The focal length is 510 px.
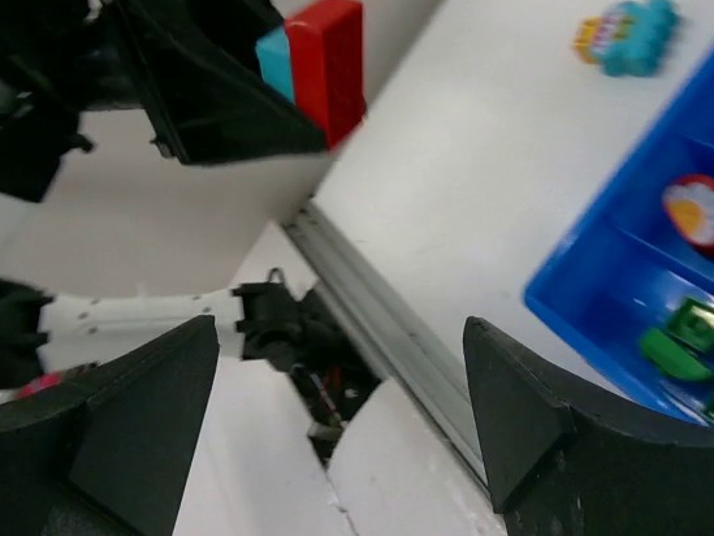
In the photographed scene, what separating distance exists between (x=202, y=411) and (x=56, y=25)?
0.862 feet

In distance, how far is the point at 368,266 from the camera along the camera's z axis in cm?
67.7

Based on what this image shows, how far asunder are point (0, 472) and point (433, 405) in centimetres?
51.1

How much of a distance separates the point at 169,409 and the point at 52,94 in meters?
0.281

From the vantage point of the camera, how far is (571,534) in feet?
0.243

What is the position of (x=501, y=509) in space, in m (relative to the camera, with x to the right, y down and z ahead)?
(0.031, 0.052, 0.110)

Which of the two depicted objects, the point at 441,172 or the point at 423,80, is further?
the point at 423,80

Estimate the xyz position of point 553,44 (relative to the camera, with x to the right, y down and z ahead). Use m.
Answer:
(0.223, -0.254, 0.572)

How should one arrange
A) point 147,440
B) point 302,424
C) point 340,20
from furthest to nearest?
1. point 302,424
2. point 340,20
3. point 147,440

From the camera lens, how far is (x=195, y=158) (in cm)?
27.7

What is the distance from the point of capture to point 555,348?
461 millimetres

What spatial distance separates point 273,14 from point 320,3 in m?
0.061

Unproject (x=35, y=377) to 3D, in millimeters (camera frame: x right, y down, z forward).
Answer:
(-305, 104, 481)

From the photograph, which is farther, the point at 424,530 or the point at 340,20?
the point at 424,530

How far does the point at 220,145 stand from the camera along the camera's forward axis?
271 millimetres

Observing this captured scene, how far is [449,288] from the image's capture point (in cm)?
57.0

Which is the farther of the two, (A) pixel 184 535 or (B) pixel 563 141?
(A) pixel 184 535

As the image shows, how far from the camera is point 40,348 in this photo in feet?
1.552

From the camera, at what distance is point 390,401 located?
22.33 inches

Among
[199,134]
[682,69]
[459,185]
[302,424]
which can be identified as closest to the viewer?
[199,134]

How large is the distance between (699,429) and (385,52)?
32.10 inches

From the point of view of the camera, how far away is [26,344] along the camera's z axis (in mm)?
464

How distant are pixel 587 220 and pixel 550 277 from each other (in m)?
0.052
